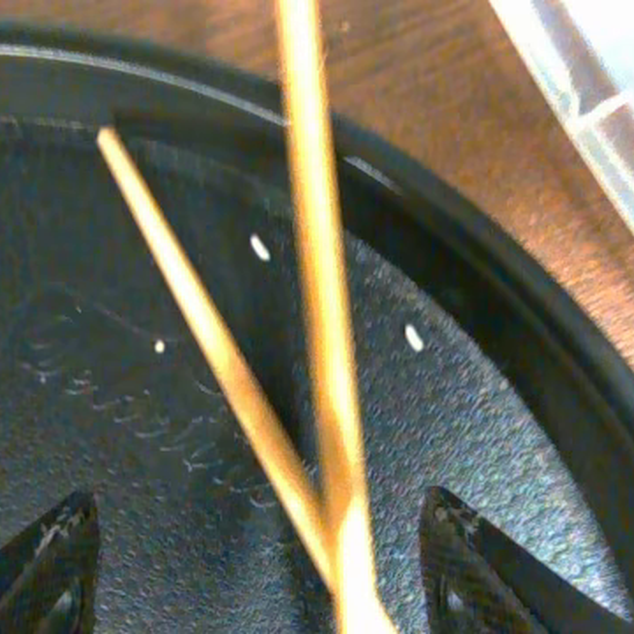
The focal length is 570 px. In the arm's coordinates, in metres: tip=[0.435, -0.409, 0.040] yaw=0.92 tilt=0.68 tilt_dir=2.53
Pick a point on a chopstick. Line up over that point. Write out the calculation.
Chopstick: pixel (256, 416)
Spot straight below the gripper: (264, 500)
Error right in the picture ≈ -0.002 m
Error up in the picture ≈ 0.019 m
Picture right, in the arm's axes = (cos(yaw), sin(yaw)) = (cos(0.92), sin(0.92)) = (0.606, 0.796)
Picture up, in the arm's axes = (-sin(yaw), cos(yaw)) = (-0.796, 0.606)
Move = error right × picture right + error up × picture up = -0.002 × (0.606, 0.796) + 0.019 × (-0.796, 0.606) = (-0.016, 0.010) m
New position = tip + move = (0.435, -0.409) + (-0.016, 0.010) = (0.419, -0.399) m
Distance to move = √((-0.016)² + 0.010²) = 0.019 m
Lined up before moving (within 0.02 m)? 0.019 < 0.02, so yes
